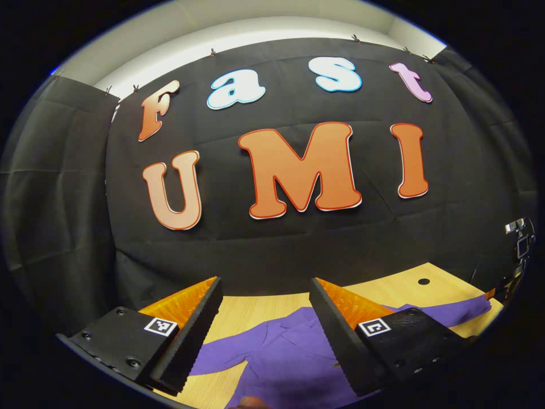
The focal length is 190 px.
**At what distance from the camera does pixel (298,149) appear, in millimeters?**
549 mm

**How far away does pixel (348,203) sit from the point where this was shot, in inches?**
22 in

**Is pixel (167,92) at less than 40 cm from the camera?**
nope

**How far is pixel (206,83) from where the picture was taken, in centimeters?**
56 cm

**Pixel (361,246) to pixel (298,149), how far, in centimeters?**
44 cm

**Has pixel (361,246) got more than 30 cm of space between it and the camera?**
yep

